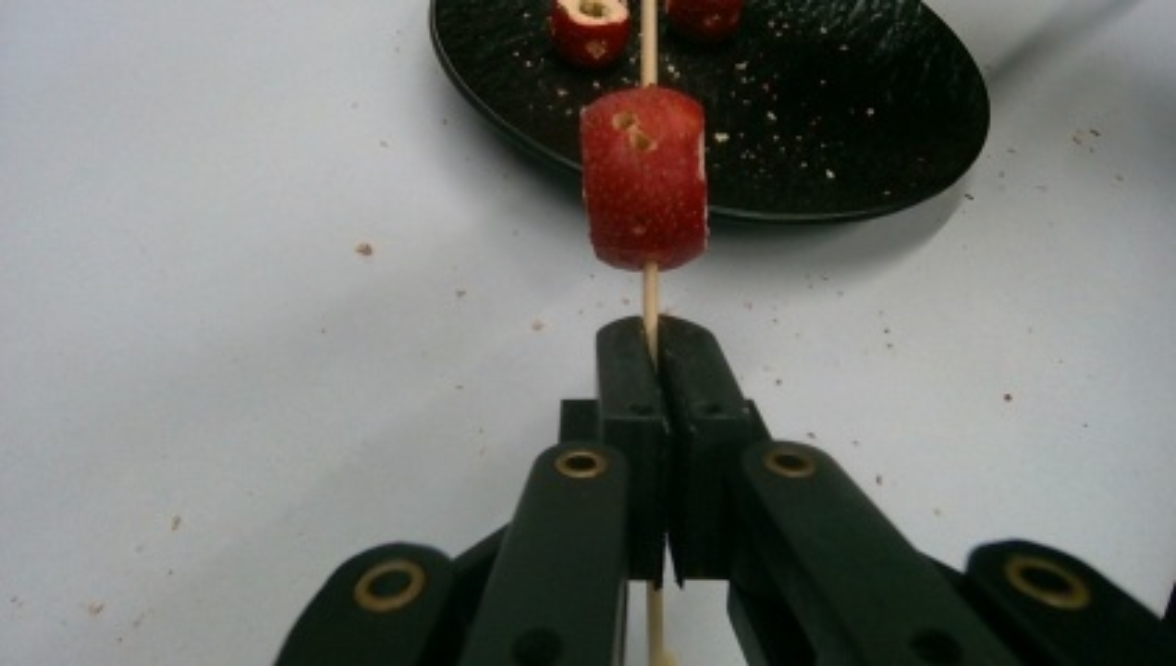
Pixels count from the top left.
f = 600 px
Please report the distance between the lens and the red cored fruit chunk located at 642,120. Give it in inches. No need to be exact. 3
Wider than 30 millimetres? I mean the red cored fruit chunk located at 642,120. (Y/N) N
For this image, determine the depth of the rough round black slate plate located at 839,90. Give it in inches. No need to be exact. 9
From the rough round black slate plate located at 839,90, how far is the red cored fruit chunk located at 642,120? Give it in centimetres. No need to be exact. 19
